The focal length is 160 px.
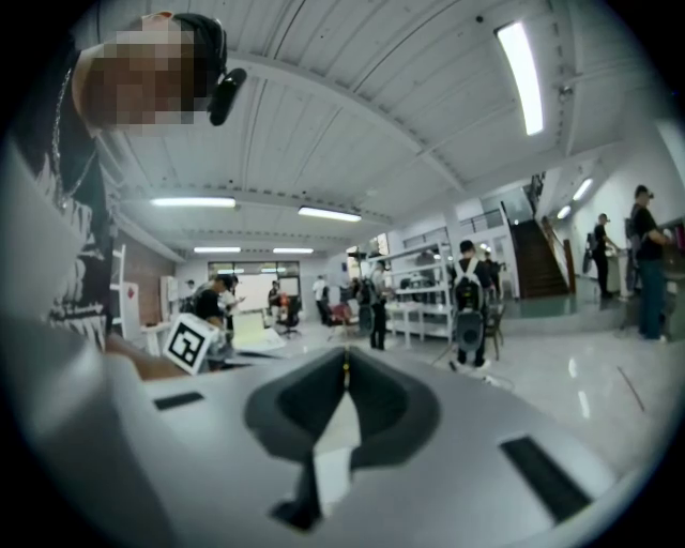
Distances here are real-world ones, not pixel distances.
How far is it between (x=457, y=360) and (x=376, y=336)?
125.9 centimetres

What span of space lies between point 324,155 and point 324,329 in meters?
4.461

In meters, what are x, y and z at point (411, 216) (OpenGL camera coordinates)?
(1.526, 1.258, -3.602)

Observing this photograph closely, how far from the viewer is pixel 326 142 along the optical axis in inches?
62.83

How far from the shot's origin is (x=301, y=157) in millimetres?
1777

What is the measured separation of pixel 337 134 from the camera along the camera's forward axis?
4.882 feet

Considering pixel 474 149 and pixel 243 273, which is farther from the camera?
pixel 243 273

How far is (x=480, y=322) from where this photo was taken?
54.98 inches

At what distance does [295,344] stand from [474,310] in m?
3.649

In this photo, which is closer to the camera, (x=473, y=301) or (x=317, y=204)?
(x=473, y=301)

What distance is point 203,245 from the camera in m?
3.602

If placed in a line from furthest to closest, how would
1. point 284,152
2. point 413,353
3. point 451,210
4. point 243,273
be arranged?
point 243,273 > point 451,210 > point 413,353 > point 284,152

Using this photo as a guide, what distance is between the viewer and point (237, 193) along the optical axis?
209.4 centimetres

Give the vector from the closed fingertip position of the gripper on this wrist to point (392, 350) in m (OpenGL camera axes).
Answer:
(0.796, -1.406, -2.515)

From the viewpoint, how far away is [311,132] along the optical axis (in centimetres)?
141.4

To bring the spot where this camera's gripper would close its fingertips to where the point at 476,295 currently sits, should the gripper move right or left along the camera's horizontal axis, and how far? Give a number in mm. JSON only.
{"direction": "right", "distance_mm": 1373}

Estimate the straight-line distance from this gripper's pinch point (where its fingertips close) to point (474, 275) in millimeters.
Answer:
1933

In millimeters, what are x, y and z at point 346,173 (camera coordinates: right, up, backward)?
(-28, 1449, -2228)

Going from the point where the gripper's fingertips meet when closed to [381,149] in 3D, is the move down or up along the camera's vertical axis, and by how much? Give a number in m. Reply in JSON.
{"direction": "up", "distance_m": 1.596}

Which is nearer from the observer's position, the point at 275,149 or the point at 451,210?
the point at 275,149

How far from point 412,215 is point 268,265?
4755 mm

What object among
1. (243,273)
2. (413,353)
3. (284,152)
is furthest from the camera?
(243,273)

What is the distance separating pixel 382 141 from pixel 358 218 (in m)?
1.569

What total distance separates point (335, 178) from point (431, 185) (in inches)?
71.96

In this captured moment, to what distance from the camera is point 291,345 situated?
11.536 feet

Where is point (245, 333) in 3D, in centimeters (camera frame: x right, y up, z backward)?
(-112.4, -70.9, -151.2)

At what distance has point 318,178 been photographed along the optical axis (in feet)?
7.354
